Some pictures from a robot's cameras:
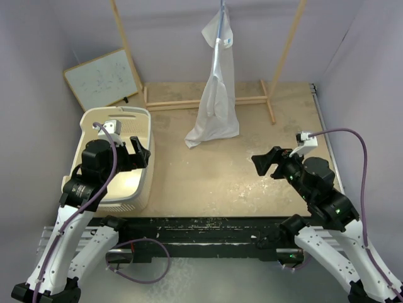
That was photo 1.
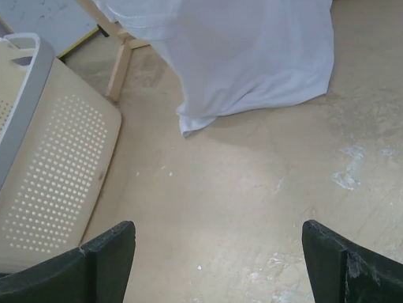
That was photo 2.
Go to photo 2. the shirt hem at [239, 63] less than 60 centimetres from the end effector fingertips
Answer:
yes
